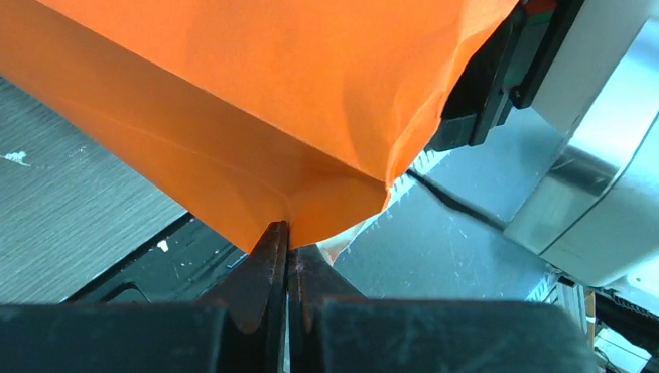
[INFO] pixel column 442, row 240 depth: 55.1 cm
[INFO] pixel column 146, row 279 distance from lens: 32.4 cm
[INFO] distance pixel column 228, row 64 to pixel column 67, row 182: 22.8 cm
[INFO] pixel column 0, row 81 z-depth: 24.1 cm
[INFO] pixel column 67, row 182 distance from lens: 27.6 cm
[INFO] range pixel column 442, row 240 to pixel column 0, row 81: 47.4 cm
